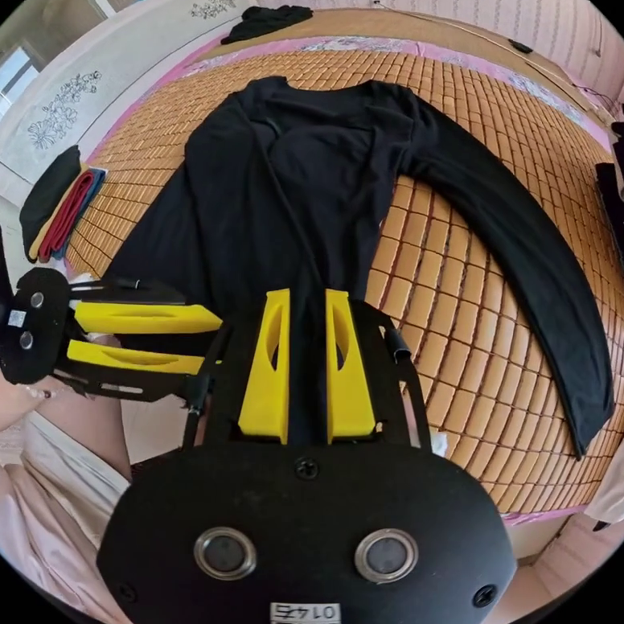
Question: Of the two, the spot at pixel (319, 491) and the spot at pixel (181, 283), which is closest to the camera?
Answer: spot at pixel (319, 491)

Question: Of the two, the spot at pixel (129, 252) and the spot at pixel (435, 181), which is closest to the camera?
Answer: spot at pixel (435, 181)

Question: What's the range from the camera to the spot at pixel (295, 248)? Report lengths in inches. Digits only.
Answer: 8.5

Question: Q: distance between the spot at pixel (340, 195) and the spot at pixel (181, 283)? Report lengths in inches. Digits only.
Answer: 8.2

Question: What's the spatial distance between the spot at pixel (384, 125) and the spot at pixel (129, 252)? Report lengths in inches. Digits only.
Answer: 15.8

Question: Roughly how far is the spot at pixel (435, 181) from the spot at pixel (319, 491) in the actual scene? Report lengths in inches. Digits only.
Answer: 10.9

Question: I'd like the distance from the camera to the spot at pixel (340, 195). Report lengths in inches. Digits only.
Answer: 8.4

